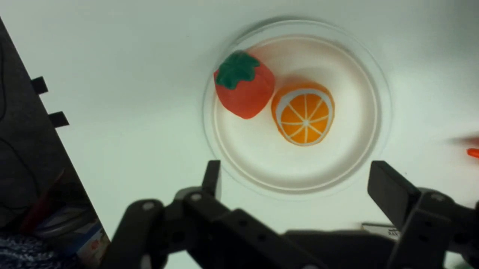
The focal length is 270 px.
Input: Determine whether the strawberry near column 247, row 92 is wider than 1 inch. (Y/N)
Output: Y
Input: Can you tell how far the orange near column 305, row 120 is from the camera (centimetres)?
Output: The camera sees the orange near column 305, row 120 at a depth of 22.7 centimetres.
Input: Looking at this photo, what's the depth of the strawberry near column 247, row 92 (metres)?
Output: The range from the camera to the strawberry near column 247, row 92 is 0.228 metres.
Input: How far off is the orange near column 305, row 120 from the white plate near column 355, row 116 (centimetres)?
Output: Taking depth into account, the white plate near column 355, row 116 and the orange near column 305, row 120 are 6.5 centimetres apart.
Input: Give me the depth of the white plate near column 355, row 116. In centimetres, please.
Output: The white plate near column 355, row 116 has a depth from the camera of 26.1 centimetres.
